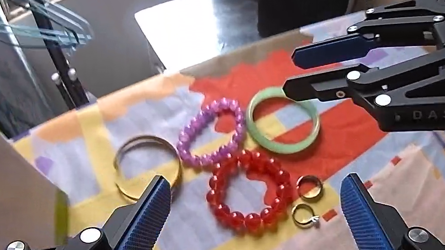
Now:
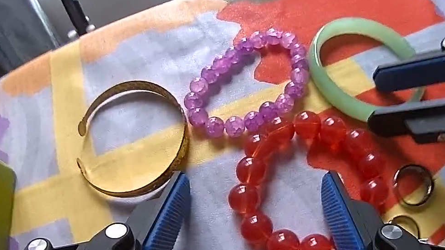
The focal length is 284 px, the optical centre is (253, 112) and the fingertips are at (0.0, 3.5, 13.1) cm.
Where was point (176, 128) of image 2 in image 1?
[174, 162]
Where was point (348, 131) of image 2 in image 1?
[268, 159]
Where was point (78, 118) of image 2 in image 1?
[110, 158]
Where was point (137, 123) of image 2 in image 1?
[149, 160]
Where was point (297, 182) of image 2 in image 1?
[241, 187]
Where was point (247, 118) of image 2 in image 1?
[212, 154]
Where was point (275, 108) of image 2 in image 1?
[227, 148]
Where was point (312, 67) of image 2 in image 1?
[247, 123]
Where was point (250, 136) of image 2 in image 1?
[214, 164]
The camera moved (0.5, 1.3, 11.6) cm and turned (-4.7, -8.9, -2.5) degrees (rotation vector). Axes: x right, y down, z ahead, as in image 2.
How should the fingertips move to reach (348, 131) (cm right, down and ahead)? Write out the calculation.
In image 1: (268, 159)
Lens distortion: small
With the camera's turn undone = (268, 159) rotated by (4.7, 8.9, 2.5) degrees = (311, 138)
Disparity in x = 311 − 348 = -37 px
Pixels from centre = 311 − 253 = 58 px
Depth = (focal length × move right − pixels from centre × move ahead) / disparity = (284 × 0.5 − 58 × 11.6) / (-37) = (142 − 672.8) / (-37) = -530.8 / (-37) = 14.3 cm
Right of the camera ≈ 5.0 cm
Down from the camera ≈ 1.0 cm
Offset = (right, down, depth) − fingertips = (5.0, 1.0, 14.3) − (0.0, 3.5, 13.1) = (5.0, -2.5, 1.2) cm
Is that point where the fingertips would close? no
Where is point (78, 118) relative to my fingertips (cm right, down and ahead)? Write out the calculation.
In image 1: (110, 158)
Lens distortion: large, but it mostly cancels out here
With the camera's turn undone = (110, 158) rotated by (4.7, 8.9, 2.5) degrees = (161, 127)
Disparity in x = 161 − 78 = 83 px
Pixels from centre = 161 − 253 = -92 px
Depth = (focal length × move right − pixels from centre × move ahead) / disparity = (284 × 0.5 − (-92) × 11.6) / 83 = (142 − (-1067.2)) / 83 = 1209.2 / 83 = 14.6 cm
Right of the camera ≈ -10.5 cm
Down from the camera ≈ 0.3 cm
Offset = (right, down, depth) − fingertips = (-10.5, 0.3, 14.6) − (0.0, 3.5, 13.1) = (-10.5, -3.2, 1.5) cm
Is that point where the fingertips would close? no
